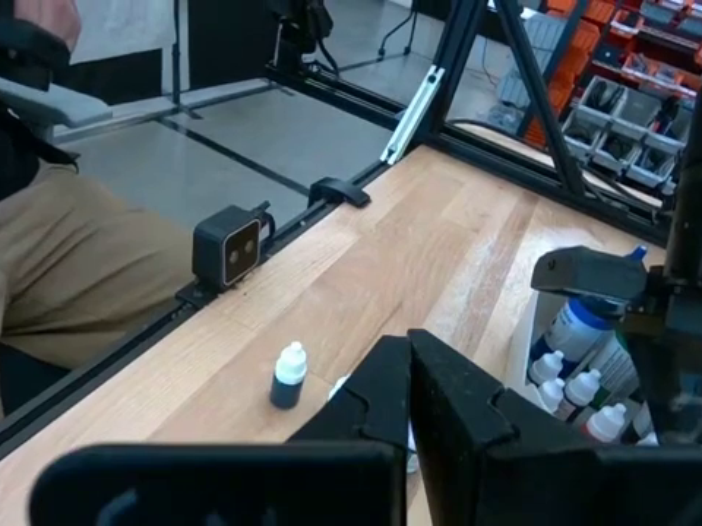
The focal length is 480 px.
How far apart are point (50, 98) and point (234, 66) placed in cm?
214.0

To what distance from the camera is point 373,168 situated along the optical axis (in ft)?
1.92

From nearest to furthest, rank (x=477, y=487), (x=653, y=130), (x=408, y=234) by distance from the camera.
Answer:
(x=477, y=487)
(x=408, y=234)
(x=653, y=130)

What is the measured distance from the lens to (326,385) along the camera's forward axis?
0.31 meters

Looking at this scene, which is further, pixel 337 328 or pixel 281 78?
pixel 281 78

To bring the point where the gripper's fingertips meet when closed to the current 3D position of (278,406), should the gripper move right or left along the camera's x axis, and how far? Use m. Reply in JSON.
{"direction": "left", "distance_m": 0.057}

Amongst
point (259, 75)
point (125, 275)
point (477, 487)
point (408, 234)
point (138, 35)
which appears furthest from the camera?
point (259, 75)

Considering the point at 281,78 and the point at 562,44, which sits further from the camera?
the point at 562,44

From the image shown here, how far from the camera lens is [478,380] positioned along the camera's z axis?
0.08 m

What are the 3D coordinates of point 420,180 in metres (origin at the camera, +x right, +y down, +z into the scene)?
(0.087, -0.103, 0.589)

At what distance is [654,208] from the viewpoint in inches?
25.11

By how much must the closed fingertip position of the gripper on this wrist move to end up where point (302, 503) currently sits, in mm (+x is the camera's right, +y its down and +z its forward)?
(-17, -1, -72)

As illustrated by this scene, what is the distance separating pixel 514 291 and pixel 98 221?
0.54 metres

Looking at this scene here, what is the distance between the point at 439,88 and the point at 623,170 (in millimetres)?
1688

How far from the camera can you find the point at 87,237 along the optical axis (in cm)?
62.4

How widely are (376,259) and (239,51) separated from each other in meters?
2.73

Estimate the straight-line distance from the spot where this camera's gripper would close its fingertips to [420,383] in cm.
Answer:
2.4

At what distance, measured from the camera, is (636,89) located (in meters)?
1.91

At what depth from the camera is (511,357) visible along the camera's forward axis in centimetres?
34.4

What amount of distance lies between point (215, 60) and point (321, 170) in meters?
1.00

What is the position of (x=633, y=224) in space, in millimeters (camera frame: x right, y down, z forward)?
(368, -50, 605)

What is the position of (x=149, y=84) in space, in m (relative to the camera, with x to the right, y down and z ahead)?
(-0.984, -0.878, 2.338)

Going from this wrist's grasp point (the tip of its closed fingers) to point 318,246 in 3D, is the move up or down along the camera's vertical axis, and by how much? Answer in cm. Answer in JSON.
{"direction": "up", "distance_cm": 3.4}

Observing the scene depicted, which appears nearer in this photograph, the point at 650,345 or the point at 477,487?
the point at 477,487

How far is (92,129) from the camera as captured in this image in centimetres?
213.3

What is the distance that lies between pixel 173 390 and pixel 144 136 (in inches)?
84.05

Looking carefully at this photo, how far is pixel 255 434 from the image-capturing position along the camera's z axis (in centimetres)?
27.2
